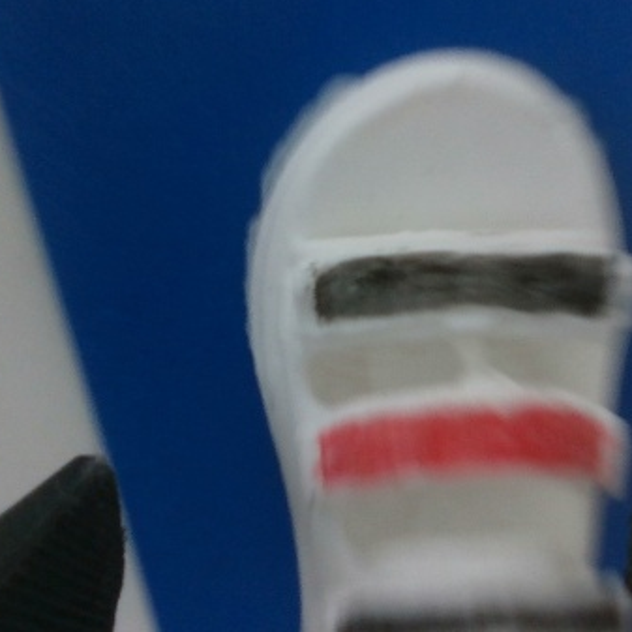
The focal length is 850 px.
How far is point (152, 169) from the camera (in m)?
0.155
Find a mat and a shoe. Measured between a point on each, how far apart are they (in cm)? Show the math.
Mat: pixel (147, 182), depth ≈ 15.6 cm
Shoe: pixel (454, 334), depth ≈ 15.0 cm
Offset across the image ≈ 6.2 cm
Depth offset = 15.6 - 15.0 = 0.6 cm
Total distance = sqrt(offset across the image^2 + depth offset^2) = sqrt(6.2^2 + 0.6^2) = 6.2 cm
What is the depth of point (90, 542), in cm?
10.3
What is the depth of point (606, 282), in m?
0.150
